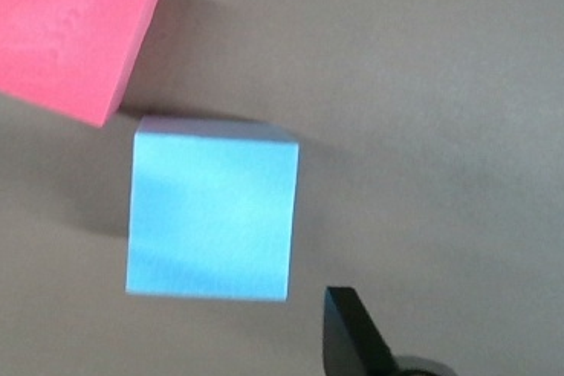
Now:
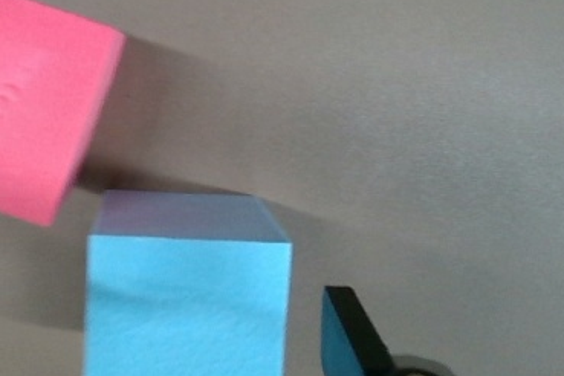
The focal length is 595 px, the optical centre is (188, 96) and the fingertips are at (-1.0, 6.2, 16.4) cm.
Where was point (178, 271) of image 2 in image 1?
[205, 165]
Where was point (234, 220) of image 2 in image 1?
[253, 132]
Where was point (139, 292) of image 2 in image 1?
[174, 182]
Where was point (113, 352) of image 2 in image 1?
[152, 231]
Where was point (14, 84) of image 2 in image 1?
[76, 10]
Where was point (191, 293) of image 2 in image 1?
[216, 184]
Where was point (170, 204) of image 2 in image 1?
[199, 123]
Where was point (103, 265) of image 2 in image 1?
[145, 158]
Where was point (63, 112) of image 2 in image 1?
[114, 33]
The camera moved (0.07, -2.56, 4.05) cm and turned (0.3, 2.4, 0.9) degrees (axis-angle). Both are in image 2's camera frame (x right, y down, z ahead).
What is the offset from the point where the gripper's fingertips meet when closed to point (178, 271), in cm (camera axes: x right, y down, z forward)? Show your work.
In image 1: (205, 165)
Lens distortion: small
Corrected for the turn = (205, 165) rotated by (-0.3, -2.4, -0.9) degrees = (181, 168)
Parallax in y = 168 − 271 = -103 px
Pixels from centre = 168 − 96 = 72 px
Depth = (focal length × move down − pixels from centre × move ahead) / parallax = (595 × (-2.56) − 72 × 4.05) / (-103) = (-1523.2 − 291.6) / (-103) = -1814.8 / (-103) = 17.6 cm
Right of the camera = (x − centre x) × depth / focal length = (178 − 188) × 17.6 / 595 = -0.3 cm
Down from the camera = (y − centre y) × depth / focal length = (271 − 96) × 17.6 / 595 = 5.2 cm
Offset = (right, down, depth) − fingertips = (-0.3, 5.2, 17.6) − (-1.0, 6.2, 16.4) = (0.7, -1.0, 1.2) cm
Would the fingertips close on that exact spot? maybe
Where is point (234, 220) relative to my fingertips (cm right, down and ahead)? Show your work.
In image 1: (253, 132)
Lens distortion: small
Corrected for the turn = (253, 132) rotated by (-0.3, -2.4, -0.9) degrees = (228, 134)
Parallax in y = 134 − 220 = -86 px
Pixels from centre = 134 − 96 = 38 px
Depth = (focal length × move down − pixels from centre × move ahead) / parallax = (595 × (-2.56) − 38 × 4.05) / (-86) = (-1523.2 − 153.9) / (-86) = -1677.1 / (-86) = 19.5 cm
Right of the camera = (x − centre x) × depth / focal length = (234 − 188) × 19.5 / 595 = 1.5 cm
Down from the camera = (y − centre y) × depth / focal length = (220 − 96) × 19.5 / 595 = 4.1 cm
Offset = (right, down, depth) − fingertips = (1.5, 4.1, 19.5) − (-1.0, 6.2, 16.4) = (2.5, -2.1, 3.1) cm
Would the fingertips close on that exact spot? no
